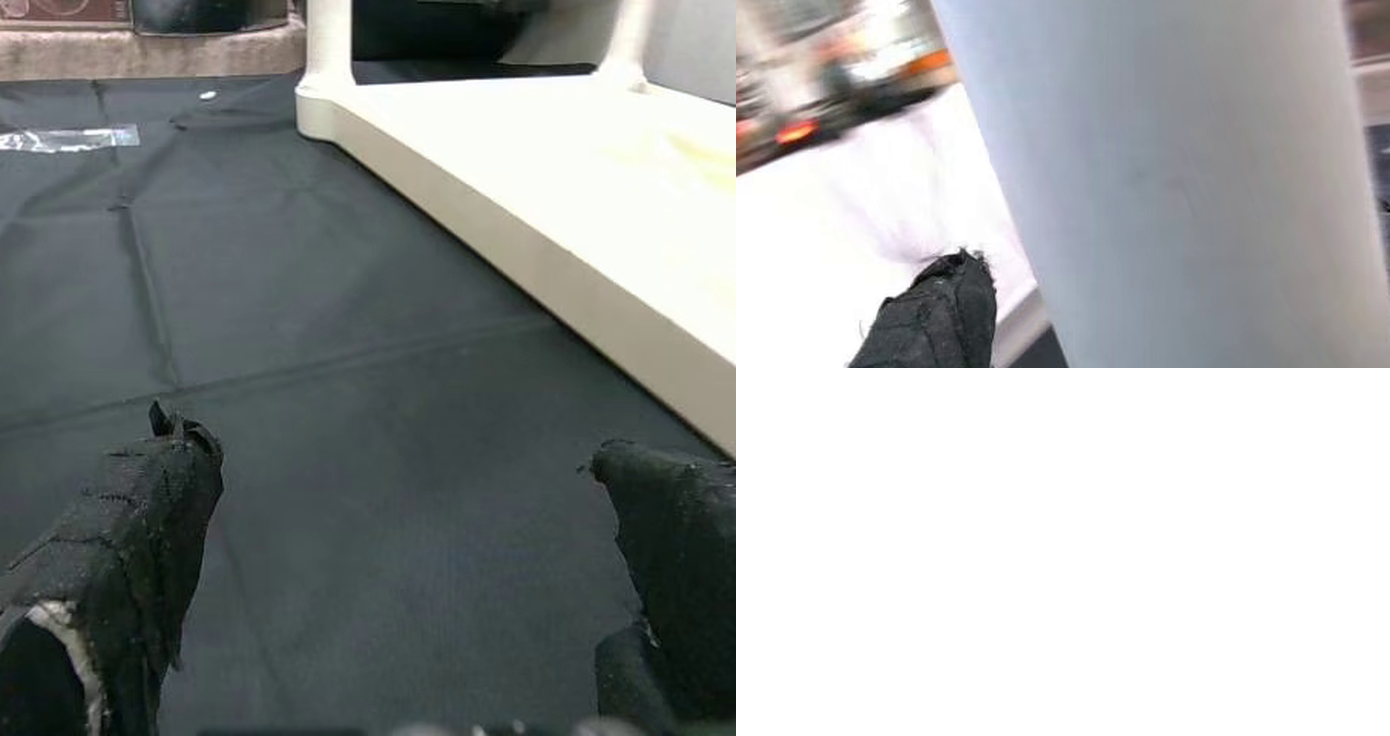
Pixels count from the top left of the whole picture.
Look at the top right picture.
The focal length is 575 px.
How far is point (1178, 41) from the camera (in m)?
0.050
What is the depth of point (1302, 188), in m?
0.056
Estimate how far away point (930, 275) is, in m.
0.089
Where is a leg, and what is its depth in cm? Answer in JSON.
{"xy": [1176, 211], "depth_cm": 5.5}
